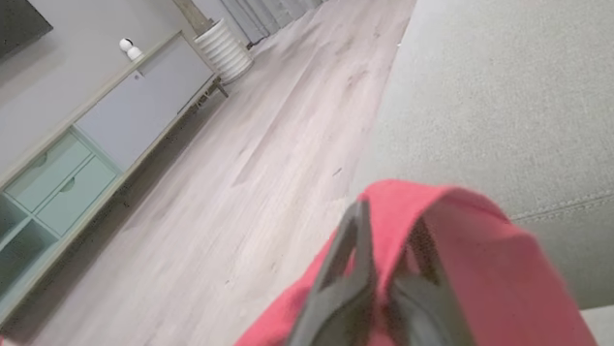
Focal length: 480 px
less depth (the low cabinet located at [47, 177] vs the surface at [106, 63])	The low cabinet located at [47, 177].
distance camera to the surface at [533, 141]	0.44 m.
the surface at [251, 254] distance from lens	1.42 m.
3D distance between the surface at [106, 63] and the low cabinet located at [47, 177]	1.08 m.
viewer distance to the surface at [5, 96]	2.55 m.
the surface at [107, 208] range from camera	2.85 m.
camera-nearest of the surface at [458, 131] and the surface at [397, 123]	The surface at [458, 131].
